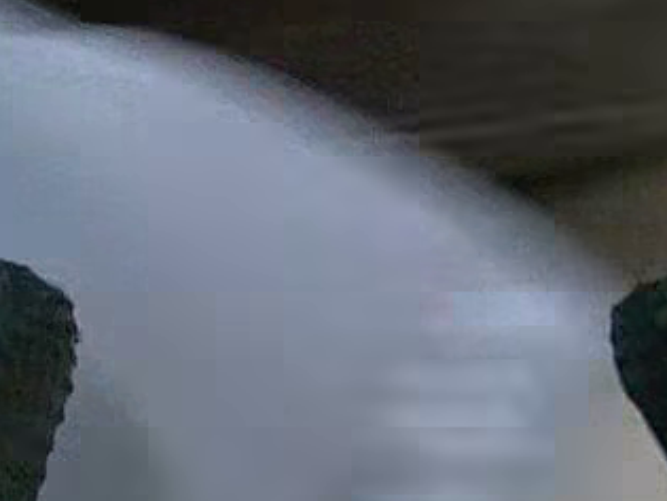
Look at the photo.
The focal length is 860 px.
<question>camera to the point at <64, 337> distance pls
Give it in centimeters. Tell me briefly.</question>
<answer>Approximately 10.1 cm.</answer>
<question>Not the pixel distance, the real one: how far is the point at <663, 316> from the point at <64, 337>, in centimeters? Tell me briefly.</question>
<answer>Straight line: 6.8 cm.</answer>
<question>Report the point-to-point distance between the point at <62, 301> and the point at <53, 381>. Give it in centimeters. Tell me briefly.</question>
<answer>approx 0.9 cm</answer>
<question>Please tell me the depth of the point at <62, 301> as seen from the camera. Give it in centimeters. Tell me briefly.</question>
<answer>It's 9.9 cm away.</answer>
